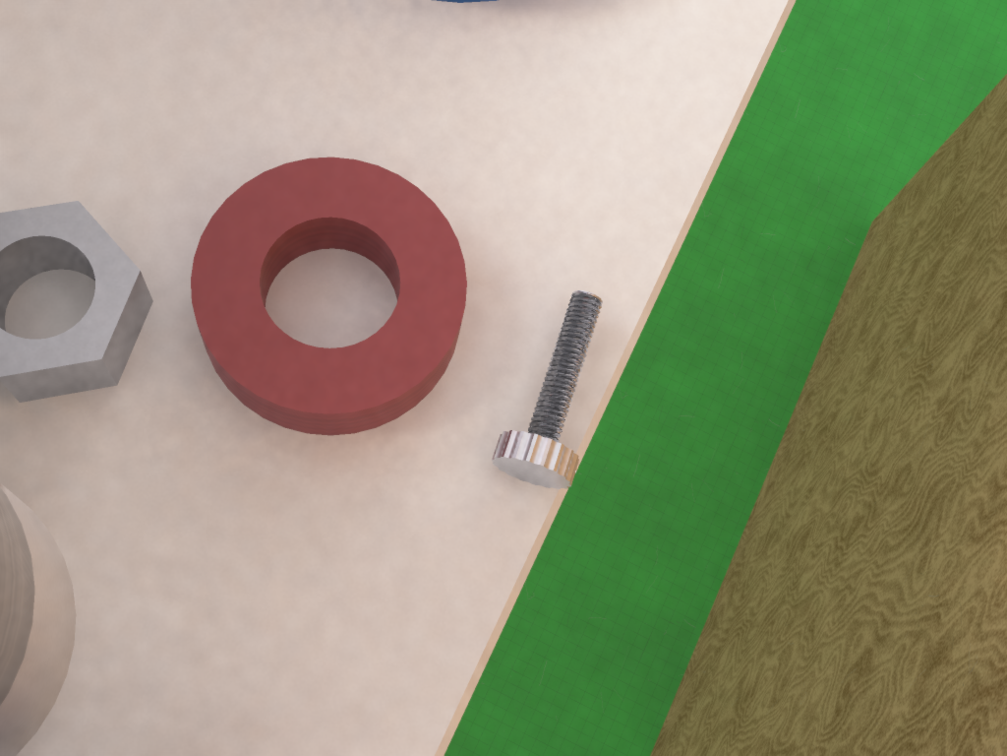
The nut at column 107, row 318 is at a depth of 29.6cm.
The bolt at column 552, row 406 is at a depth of 30.9cm.
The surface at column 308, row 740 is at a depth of 29.4cm.
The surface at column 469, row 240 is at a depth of 33.2cm.
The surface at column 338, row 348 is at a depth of 30.1cm.
